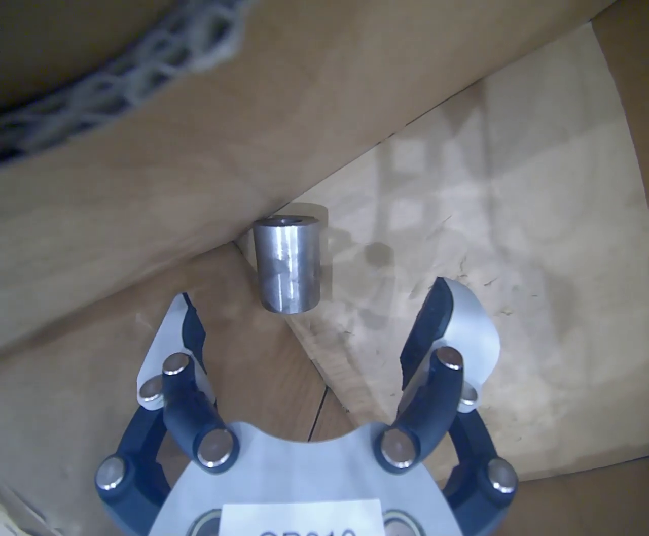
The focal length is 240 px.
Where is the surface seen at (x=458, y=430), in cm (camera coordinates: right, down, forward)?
(4.4, 5.0, 7.4)

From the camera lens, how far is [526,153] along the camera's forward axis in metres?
0.114

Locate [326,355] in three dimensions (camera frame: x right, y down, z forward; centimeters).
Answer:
(0.8, 7.3, 20.4)

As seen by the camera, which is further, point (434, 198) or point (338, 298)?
point (338, 298)

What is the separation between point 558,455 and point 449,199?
0.752ft

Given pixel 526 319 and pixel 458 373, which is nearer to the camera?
pixel 458 373

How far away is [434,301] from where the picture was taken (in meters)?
0.092

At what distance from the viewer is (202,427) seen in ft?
0.207

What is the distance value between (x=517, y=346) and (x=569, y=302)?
4.1 cm

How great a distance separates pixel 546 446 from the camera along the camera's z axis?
177mm

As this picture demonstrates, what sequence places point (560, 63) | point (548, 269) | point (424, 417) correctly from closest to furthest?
point (424, 417) → point (560, 63) → point (548, 269)

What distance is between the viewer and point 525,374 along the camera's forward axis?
0.159 m

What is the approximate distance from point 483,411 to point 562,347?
74 mm

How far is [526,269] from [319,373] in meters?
0.170

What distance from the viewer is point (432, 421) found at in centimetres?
6.3

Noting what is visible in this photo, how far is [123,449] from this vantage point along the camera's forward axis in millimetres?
69

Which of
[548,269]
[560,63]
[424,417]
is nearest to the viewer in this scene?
[424,417]

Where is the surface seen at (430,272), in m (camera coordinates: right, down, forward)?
(0.071, 0.003, 0.152)

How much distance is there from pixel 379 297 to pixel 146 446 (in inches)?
5.51

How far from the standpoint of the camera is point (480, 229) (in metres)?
0.134

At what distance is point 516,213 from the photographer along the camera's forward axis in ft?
0.413
